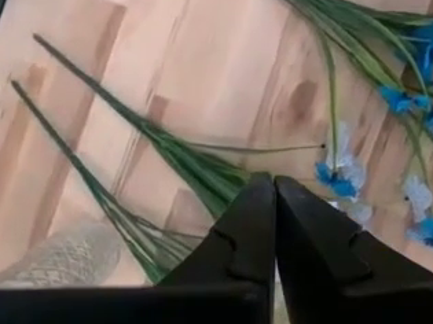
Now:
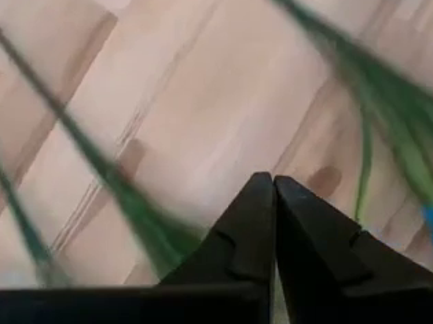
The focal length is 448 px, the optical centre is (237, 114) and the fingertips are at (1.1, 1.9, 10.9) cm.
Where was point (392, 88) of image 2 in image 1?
[336, 10]
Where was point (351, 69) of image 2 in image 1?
[304, 4]
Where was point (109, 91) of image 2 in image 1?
[130, 63]
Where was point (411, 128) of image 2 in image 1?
[356, 36]
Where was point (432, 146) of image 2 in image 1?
[375, 44]
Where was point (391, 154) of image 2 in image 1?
[347, 58]
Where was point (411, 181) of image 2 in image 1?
[368, 73]
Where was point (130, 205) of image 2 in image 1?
[164, 145]
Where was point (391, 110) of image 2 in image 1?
[339, 26]
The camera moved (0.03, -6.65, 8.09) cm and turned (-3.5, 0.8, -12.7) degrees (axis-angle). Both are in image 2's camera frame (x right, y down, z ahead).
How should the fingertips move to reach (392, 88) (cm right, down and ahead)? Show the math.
In image 1: (336, 10)
Lens distortion: small
Corrected for the turn = (336, 10) rotated by (3.5, -0.8, 12.7) degrees = (355, 5)
Parallax in y = 5 - 88 = -83 px
Pixels from centre = 5 - 114 = -109 px
Depth = (focal length · move down - pixels from centre · move ahead) / parallax = (448 · (-6.65) - (-109) · 8.09) / (-83) = (-2979.2 - (-881.81)) / (-83) = -2097.39 / (-83) = 25.3 cm
Right of the camera = (x - centre x) · depth / focal length = (392 - 237) · 25.3 / 448 = 8.8 cm
Down from the camera = (y - centre y) · depth / focal length = (88 - 114) · 25.3 / 448 = -1.5 cm
Offset = (right, down, depth) - fingertips = (8.8, -1.5, 25.3) - (1.1, 1.9, 10.9) = (7.7, -3.4, 14.4) cm
Is that point where the fingertips would close? no
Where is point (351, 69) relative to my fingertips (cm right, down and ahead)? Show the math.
In image 1: (304, 4)
Lens distortion: small
Corrected for the turn = (304, 4) rotated by (3.5, -0.8, 12.7) degrees = (325, -8)
Parallax in y = -8 - 69 = -77 px
Pixels from centre = -8 - 114 = -122 px
Depth = (focal length · move down - pixels from centre · move ahead) / parallax = (448 · (-6.65) - (-122) · 8.09) / (-77) = (-2979.2 - (-986.98)) / (-77) = -1992.22 / (-77) = 25.9 cm
Right of the camera = (x - centre x) · depth / focal length = (351 - 237) · 25.9 / 448 = 6.6 cm
Down from the camera = (y - centre y) · depth / focal length = (69 - 114) · 25.9 / 448 = -2.6 cm
Offset = (right, down, depth) - fingertips = (6.6, -2.6, 25.9) - (1.1, 1.9, 10.9) = (5.5, -4.5, 15.0) cm
Is that point where the fingertips would close? no
